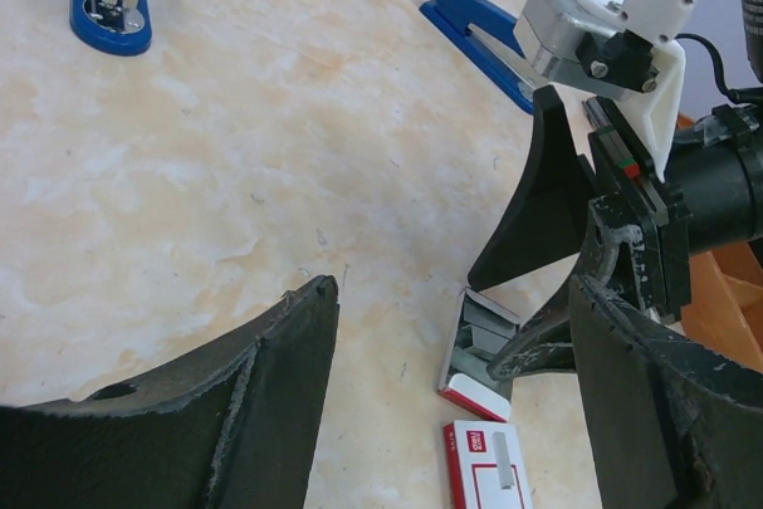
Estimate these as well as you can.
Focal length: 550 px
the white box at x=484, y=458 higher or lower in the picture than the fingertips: lower
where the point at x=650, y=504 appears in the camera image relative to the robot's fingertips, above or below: below
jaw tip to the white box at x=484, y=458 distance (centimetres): 13.8
